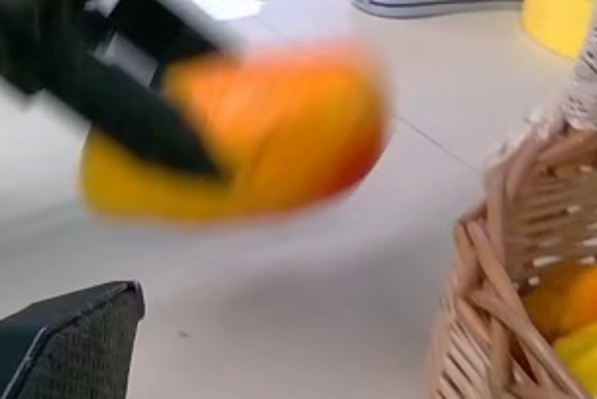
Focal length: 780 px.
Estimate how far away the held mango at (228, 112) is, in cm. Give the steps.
Physical span ≈ 5.2 cm
Edges: (220, 55), (245, 218)
Span in pixels = √((245 - 220)² + (218 - 55)²) = 165 px
Depth = focal length · physical span / span in pixels = 780 · 5.2 / 165 = 24.6 cm
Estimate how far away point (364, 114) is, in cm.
24.2
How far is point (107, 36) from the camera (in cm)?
27.1
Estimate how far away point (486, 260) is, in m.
0.20
